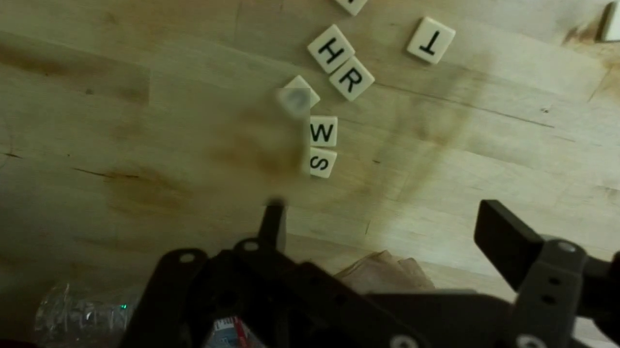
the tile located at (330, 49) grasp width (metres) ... 0.019
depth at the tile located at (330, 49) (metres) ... 0.187
